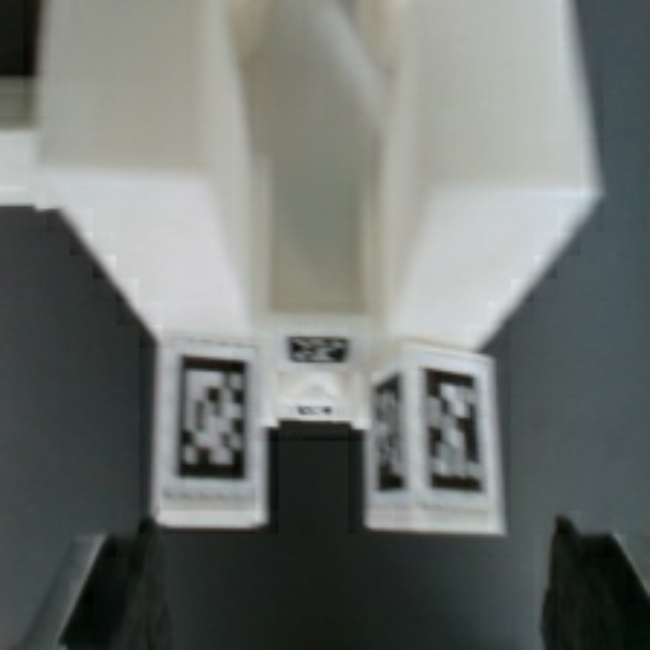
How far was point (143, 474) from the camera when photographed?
1.012 ft

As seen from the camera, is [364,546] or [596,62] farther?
[364,546]

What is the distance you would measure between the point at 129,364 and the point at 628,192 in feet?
0.93

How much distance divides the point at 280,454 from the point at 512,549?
185 mm

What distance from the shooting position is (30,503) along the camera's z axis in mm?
315

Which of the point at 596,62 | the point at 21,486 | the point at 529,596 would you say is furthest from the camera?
the point at 529,596

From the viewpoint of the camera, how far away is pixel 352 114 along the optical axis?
0.613 ft

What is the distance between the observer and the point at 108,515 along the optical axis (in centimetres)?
32.1

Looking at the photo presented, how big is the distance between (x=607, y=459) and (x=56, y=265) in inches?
13.99

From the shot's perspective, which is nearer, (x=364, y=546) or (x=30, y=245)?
(x=30, y=245)

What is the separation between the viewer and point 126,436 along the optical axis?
0.975ft

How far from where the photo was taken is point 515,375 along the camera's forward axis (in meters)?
0.29

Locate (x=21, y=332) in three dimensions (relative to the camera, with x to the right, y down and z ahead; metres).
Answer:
(-0.177, 0.004, 0.264)

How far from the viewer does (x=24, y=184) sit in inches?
7.75

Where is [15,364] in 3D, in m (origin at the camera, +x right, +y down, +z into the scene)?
(-0.186, 0.015, 0.272)

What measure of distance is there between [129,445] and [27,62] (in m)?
0.15

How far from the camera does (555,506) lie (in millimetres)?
335

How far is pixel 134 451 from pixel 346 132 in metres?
0.20

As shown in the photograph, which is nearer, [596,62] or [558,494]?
[596,62]

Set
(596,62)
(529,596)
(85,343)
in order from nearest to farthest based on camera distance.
(596,62) → (85,343) → (529,596)

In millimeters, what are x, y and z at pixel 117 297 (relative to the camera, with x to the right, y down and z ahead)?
(-119, -7, 257)

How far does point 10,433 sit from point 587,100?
1.144 ft

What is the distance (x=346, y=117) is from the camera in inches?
7.36
